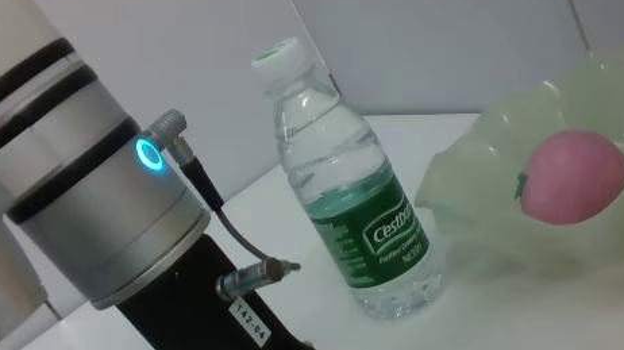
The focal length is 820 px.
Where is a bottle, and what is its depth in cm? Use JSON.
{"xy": [351, 202], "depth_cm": 47.8}
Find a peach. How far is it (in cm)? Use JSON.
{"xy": [574, 177], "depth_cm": 45.2}
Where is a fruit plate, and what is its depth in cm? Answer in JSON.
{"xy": [480, 196], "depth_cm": 53.4}
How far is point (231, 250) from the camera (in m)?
0.779
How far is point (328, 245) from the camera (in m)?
0.504
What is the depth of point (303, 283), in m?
0.636
